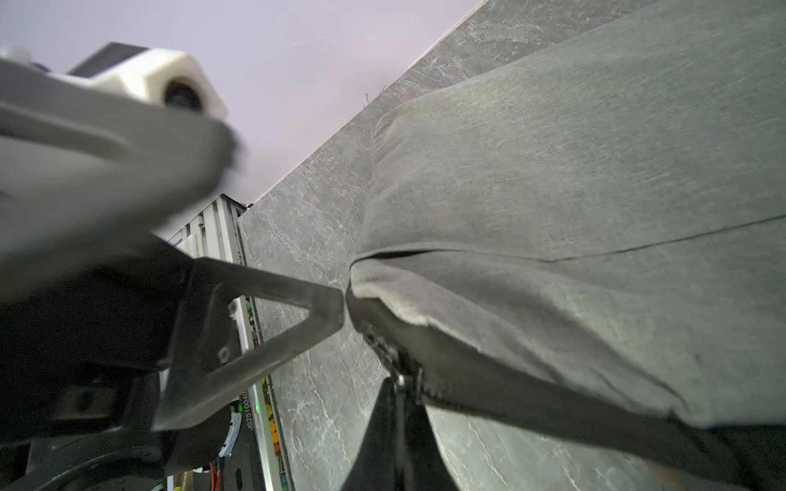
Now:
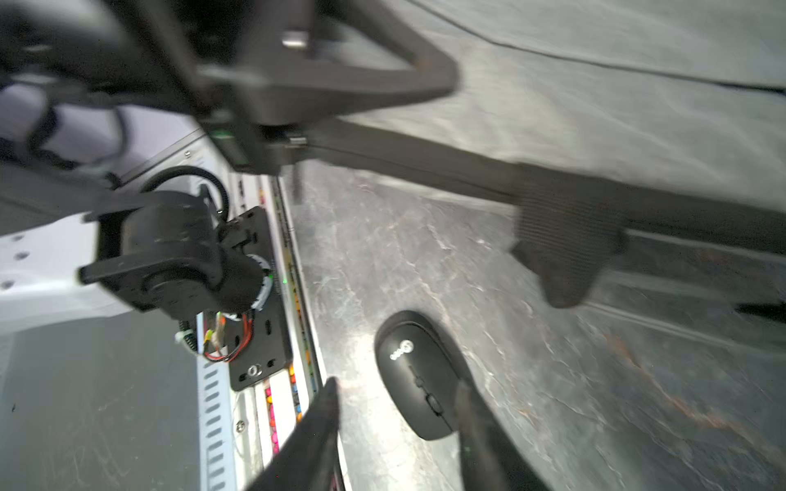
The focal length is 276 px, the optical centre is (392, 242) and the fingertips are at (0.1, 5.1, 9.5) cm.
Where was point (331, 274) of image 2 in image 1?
[304, 399]
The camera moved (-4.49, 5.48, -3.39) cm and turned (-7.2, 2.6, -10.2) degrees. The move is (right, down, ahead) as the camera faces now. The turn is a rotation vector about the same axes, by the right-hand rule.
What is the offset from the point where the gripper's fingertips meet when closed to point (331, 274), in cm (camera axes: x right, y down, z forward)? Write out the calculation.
Match in image 1: (304, 399)
Lens distortion: small, but non-square pixels can throw off triangulation
Estimated depth: about 30.6 cm
Right of the camera: about -6.7 cm
Down from the camera: about 3.3 cm
Offset = (right, down, depth) - fingertips = (-6.7, 3.3, 30.6) - (0.1, 5.1, 9.5) = (-6.8, -1.8, 21.1) cm
Would the fingertips close on that exact spot? no
